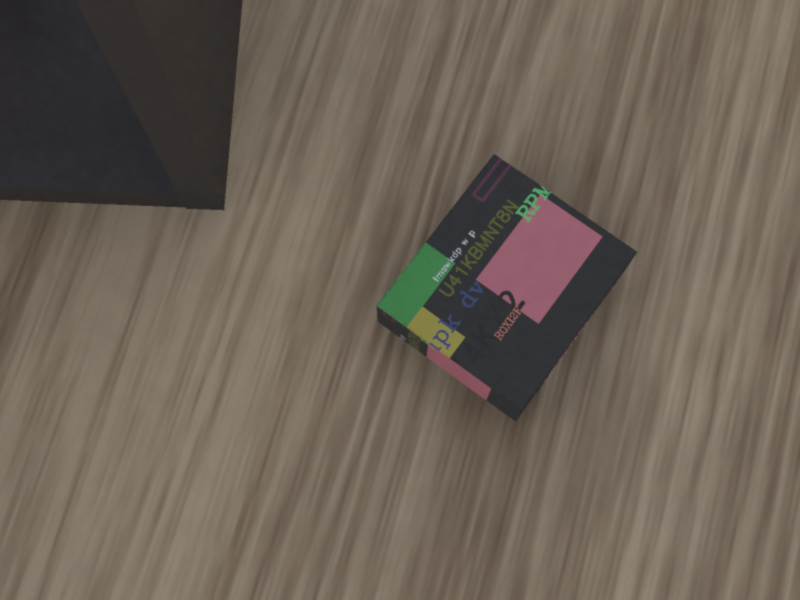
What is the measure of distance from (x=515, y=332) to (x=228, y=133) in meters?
0.154

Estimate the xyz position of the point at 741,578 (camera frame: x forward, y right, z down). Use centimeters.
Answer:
(45.9, 13.6, 11.1)

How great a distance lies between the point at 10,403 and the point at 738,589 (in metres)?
0.305

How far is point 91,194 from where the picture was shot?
1.599ft

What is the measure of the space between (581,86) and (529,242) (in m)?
0.091

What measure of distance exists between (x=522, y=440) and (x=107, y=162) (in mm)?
209

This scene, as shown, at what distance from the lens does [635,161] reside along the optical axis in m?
0.505

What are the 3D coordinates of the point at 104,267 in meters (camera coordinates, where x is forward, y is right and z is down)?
(0.491, -0.126, -0.014)

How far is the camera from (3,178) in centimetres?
48.4

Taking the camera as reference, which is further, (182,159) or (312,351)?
(312,351)

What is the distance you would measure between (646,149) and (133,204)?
0.738 ft

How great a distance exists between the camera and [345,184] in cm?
50.1

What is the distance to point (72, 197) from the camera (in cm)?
49.2

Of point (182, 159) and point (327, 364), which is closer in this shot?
point (182, 159)

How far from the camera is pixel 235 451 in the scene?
471mm

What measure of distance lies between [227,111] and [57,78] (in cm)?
7.5

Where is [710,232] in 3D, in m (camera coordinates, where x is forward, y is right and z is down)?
(0.496, 0.134, -0.029)

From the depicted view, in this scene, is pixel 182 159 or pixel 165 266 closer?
pixel 182 159

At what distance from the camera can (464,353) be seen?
0.453 meters

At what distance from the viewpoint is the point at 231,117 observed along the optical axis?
507 mm

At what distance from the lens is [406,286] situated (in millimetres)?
460
